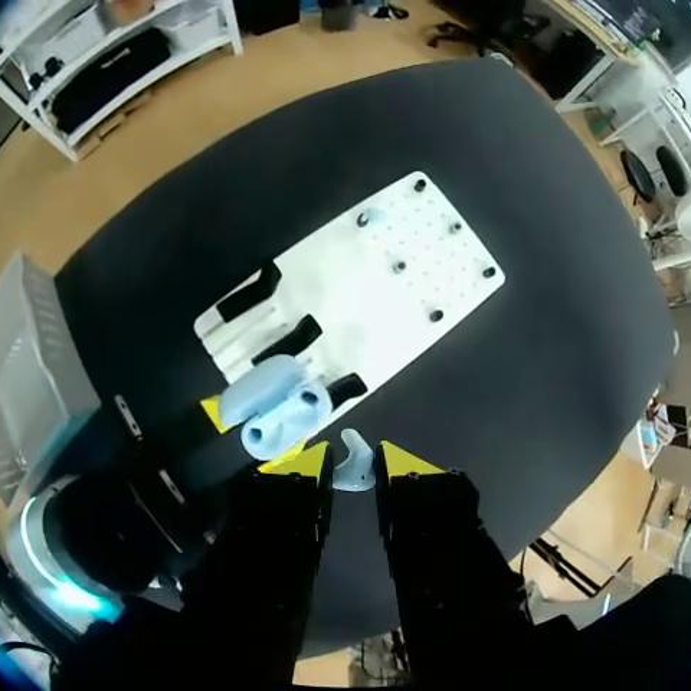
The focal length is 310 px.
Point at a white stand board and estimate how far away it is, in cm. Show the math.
Position in the image: (389, 279)
Edges: (302, 241), (398, 371)
Apparent size = sqrt((398 - 302)**2 + (371 - 241)**2) = 162 px
True size ~ 15.9 cm
Depth = focal length * true size / apparent size = 310 * 15.9 / 162 = 30.4 cm
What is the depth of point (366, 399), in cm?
29.1
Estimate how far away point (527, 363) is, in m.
0.319
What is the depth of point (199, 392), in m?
0.270
